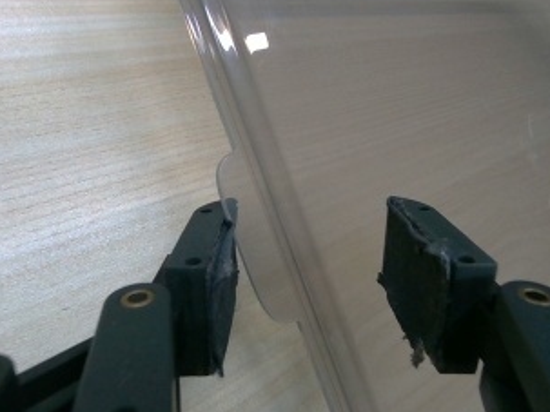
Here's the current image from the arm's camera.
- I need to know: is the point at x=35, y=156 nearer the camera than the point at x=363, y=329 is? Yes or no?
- Yes.
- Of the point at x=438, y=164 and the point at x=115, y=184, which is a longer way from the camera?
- The point at x=438, y=164.
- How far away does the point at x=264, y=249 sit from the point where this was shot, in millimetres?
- Approximately 127 mm.
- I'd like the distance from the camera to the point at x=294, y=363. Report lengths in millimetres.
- Approximately 117 mm.
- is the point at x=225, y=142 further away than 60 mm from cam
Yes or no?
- Yes.
